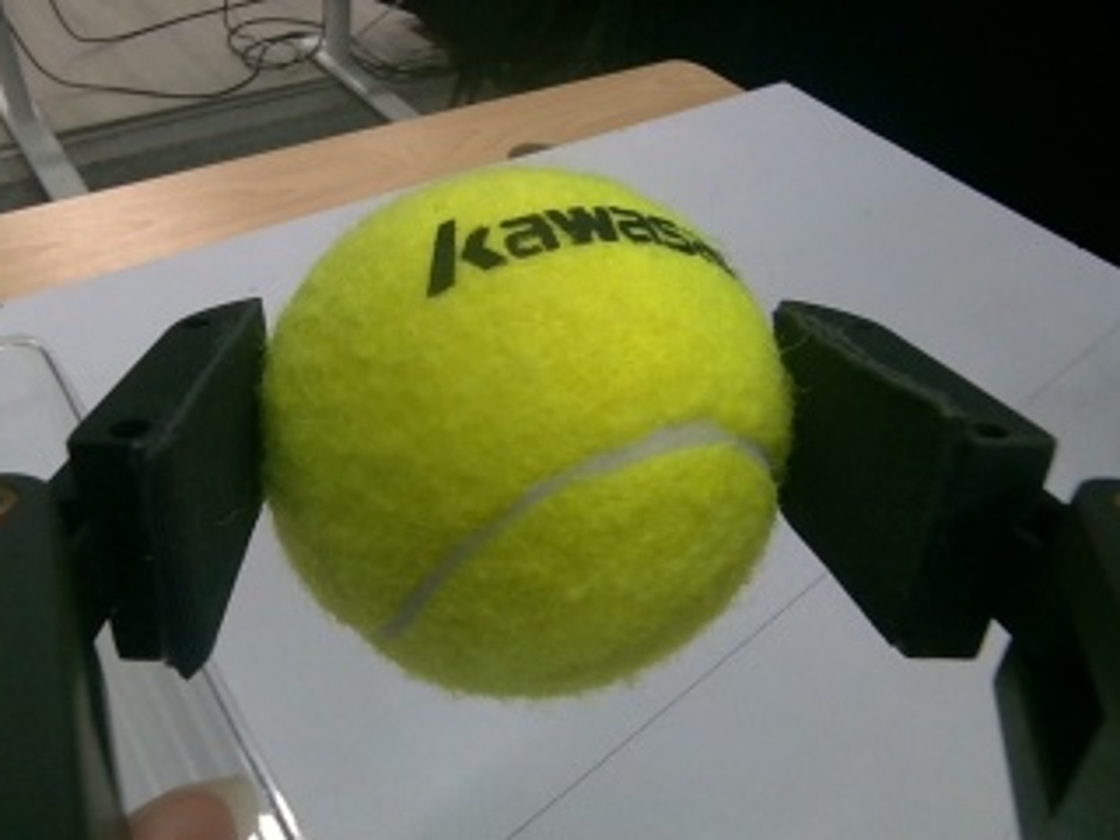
(1) How wide is the tennis ball from the gripper's point of view?
Solution: Close to 2.2 inches.
